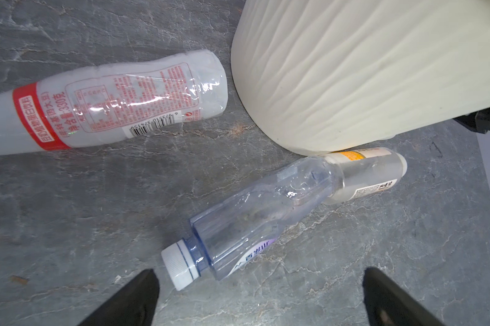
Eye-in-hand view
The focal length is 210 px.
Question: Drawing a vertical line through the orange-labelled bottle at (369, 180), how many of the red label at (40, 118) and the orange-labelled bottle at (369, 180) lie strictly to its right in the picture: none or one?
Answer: none

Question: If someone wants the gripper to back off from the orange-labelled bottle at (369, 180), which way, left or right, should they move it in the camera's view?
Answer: left

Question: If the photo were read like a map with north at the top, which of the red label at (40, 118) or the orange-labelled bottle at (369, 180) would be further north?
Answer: the red label

